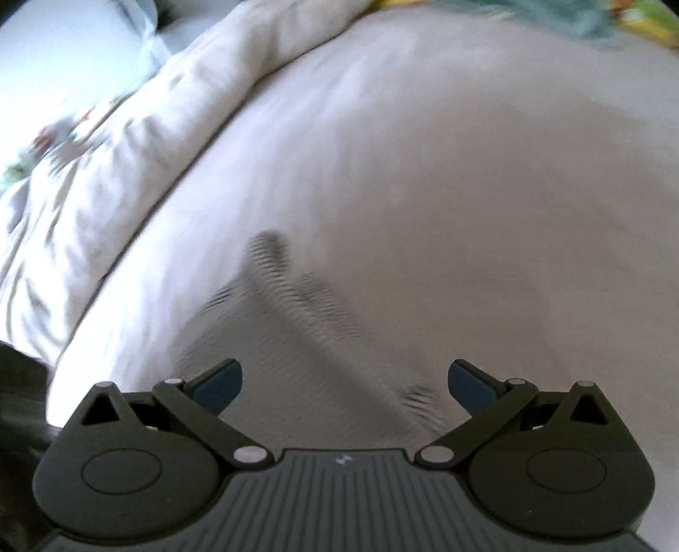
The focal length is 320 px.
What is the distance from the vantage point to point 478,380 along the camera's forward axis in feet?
0.333

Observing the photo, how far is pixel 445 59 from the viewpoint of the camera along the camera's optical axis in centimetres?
39.2

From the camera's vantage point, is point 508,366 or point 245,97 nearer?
point 508,366

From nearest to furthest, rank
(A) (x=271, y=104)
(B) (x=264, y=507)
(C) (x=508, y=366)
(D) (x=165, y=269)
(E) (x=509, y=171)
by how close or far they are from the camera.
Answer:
(B) (x=264, y=507)
(C) (x=508, y=366)
(E) (x=509, y=171)
(D) (x=165, y=269)
(A) (x=271, y=104)

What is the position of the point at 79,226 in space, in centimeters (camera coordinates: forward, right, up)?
(35.2, -41.3, 10.0)

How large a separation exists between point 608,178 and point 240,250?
15.95 inches

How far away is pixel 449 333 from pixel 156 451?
209 mm

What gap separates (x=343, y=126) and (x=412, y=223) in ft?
0.641

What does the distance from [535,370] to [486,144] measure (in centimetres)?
23.6

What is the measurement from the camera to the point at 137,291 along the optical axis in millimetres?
364

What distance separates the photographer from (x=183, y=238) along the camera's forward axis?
0.382 m

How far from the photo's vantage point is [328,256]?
0.293 metres

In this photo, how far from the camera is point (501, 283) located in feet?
0.747

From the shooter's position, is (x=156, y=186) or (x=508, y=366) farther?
(x=156, y=186)

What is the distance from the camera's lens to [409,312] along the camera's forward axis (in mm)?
243

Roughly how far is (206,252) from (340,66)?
0.418m

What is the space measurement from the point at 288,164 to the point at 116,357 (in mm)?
338

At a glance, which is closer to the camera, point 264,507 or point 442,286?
point 264,507

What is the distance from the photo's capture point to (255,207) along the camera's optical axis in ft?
1.184

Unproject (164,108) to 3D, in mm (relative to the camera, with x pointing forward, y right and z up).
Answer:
(416, -317, 320)

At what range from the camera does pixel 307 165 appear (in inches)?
14.31

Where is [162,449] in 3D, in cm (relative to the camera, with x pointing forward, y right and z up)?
(5.2, -3.9, -3.3)

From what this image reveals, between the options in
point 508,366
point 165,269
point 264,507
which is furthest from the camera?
point 165,269
